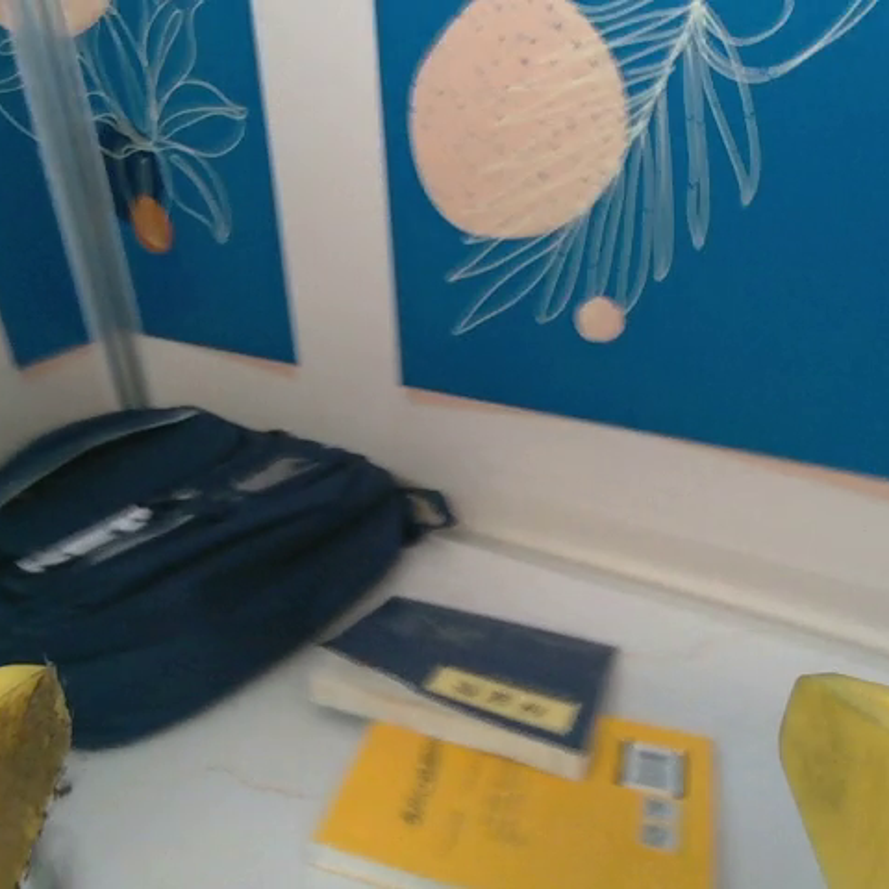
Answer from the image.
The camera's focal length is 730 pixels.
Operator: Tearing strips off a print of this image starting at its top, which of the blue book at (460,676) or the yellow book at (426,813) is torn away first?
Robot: the blue book
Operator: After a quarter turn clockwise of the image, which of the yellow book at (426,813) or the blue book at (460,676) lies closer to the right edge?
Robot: the blue book
